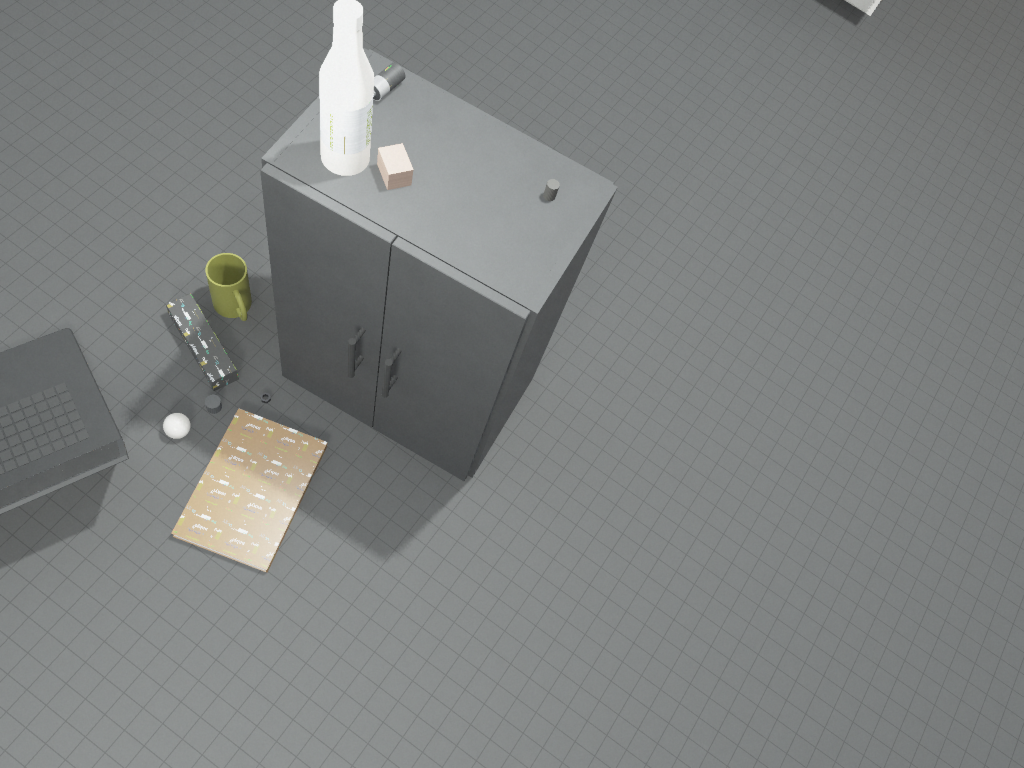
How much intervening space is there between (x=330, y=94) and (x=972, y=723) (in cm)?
144.1

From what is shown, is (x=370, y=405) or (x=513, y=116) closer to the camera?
(x=370, y=405)

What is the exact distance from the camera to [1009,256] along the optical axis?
2048 mm

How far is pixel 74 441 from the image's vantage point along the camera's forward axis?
1491mm

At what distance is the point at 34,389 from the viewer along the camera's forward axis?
1.517 metres

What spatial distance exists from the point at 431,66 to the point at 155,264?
29.24 inches

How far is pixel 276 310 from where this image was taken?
141.0cm

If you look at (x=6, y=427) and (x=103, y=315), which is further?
(x=103, y=315)

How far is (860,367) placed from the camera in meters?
1.845

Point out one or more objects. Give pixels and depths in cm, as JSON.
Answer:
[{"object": "book", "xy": [250, 490], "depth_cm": 150.1}, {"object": "mug", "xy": [233, 295], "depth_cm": 158.4}]

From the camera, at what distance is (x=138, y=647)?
1.385 metres

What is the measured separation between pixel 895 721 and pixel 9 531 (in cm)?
146.8

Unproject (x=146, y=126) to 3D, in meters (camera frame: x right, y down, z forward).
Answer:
(-0.715, -0.504, 1.796)

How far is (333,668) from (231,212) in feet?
2.857

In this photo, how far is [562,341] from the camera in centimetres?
174.9

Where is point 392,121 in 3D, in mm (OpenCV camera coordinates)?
(-154, -337, 1180)

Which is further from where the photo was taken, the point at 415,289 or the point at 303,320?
the point at 303,320

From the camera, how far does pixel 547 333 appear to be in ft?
4.686
